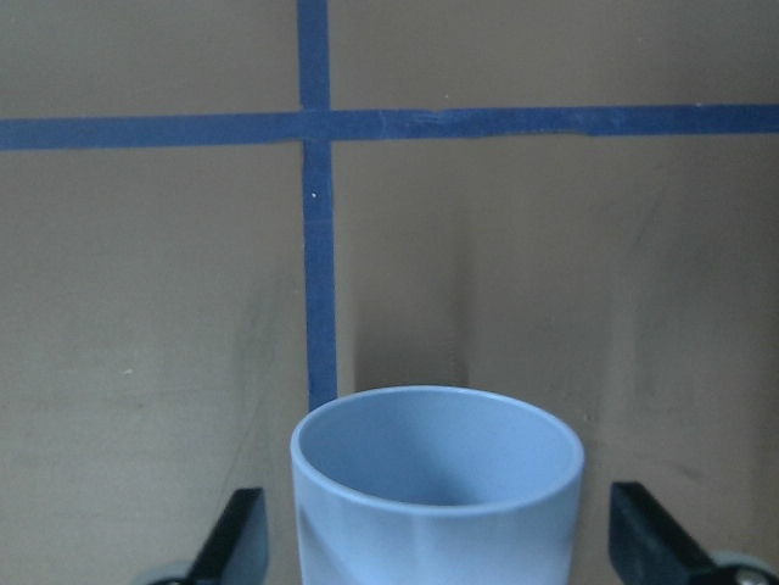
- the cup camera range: 180 mm.
